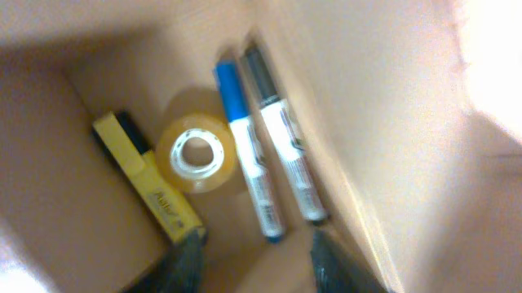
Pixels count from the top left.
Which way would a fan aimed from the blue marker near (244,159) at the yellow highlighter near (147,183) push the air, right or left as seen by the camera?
left
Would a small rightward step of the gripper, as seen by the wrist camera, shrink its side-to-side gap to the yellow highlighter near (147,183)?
no
